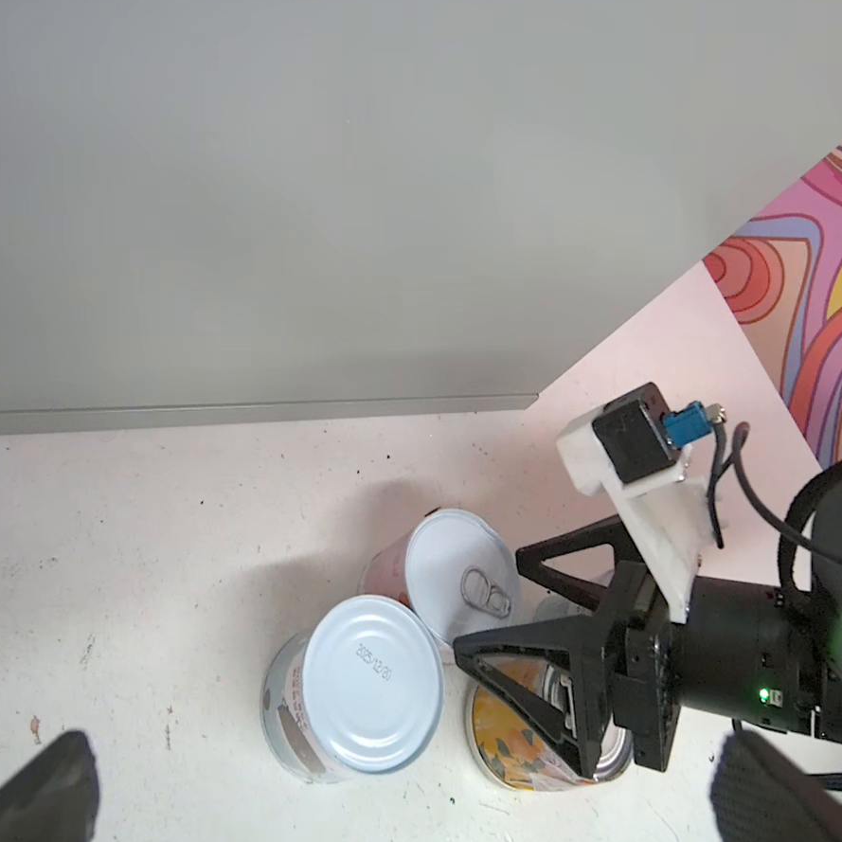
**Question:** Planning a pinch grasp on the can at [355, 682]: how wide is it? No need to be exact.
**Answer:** 4 inches

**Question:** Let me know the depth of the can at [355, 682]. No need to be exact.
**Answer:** 12 inches

